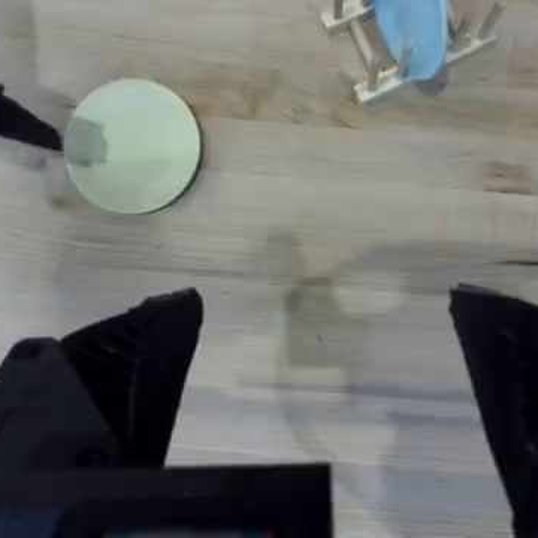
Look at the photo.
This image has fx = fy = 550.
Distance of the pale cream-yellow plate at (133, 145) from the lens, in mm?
Approximately 467 millimeters.
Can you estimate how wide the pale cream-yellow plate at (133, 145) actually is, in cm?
Approximately 11.6 centimeters.
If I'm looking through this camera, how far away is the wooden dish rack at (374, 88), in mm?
Approximately 452 millimeters.
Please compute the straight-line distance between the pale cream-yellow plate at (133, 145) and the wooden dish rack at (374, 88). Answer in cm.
Approximately 20.9 centimeters.
